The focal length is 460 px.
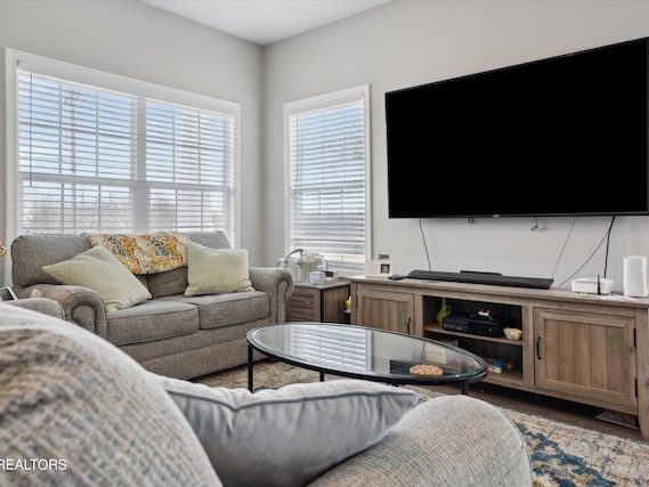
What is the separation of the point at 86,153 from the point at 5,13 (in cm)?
102

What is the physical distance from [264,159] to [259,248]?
941 mm

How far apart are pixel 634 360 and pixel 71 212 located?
3773 mm

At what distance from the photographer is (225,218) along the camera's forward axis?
465 cm

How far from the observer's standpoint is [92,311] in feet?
8.35

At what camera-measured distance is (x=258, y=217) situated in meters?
4.89

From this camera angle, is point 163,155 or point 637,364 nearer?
point 637,364

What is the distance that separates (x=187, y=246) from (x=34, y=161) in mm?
1216

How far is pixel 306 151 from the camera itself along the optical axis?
4552 mm

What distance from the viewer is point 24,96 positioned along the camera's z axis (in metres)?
3.26

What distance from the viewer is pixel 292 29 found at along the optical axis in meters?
4.42

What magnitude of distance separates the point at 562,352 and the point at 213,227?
10.5 ft

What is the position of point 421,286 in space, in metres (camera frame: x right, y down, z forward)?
(0.65, 0.29, 3.12)

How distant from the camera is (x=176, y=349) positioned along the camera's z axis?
2.95 meters

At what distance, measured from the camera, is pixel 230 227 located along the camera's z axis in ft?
15.3

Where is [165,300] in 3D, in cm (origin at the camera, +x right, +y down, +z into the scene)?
(-112, 40, 329)

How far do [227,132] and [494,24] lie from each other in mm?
2585

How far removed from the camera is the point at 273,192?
4825 mm

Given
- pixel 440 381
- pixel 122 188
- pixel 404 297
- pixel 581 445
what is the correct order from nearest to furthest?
pixel 440 381, pixel 581 445, pixel 404 297, pixel 122 188

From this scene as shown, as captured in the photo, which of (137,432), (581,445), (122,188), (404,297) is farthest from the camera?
(122,188)

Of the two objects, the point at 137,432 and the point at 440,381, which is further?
the point at 440,381

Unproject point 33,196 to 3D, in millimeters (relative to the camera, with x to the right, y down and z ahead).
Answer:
(-2083, -335, 3338)

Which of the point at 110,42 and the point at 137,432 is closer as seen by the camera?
the point at 137,432
